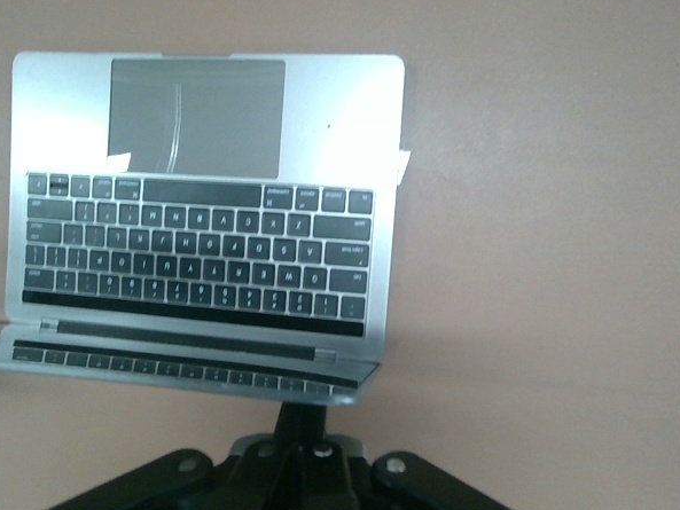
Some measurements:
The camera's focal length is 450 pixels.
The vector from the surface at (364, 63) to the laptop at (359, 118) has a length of 1.5 in.
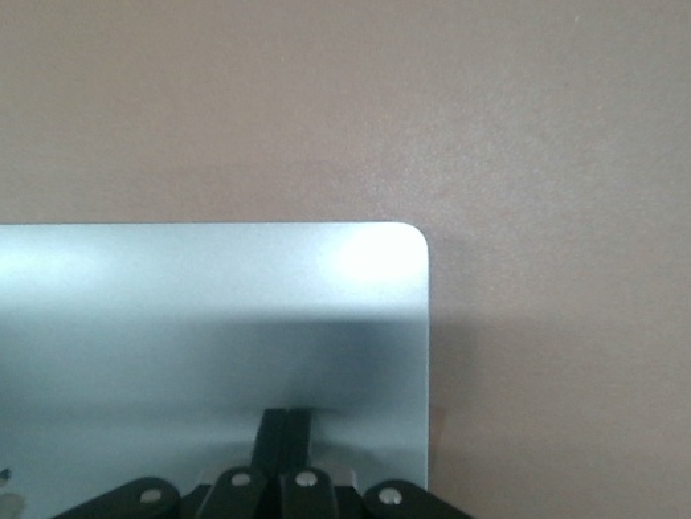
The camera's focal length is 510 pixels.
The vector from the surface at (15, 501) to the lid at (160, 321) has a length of 3.4 in.
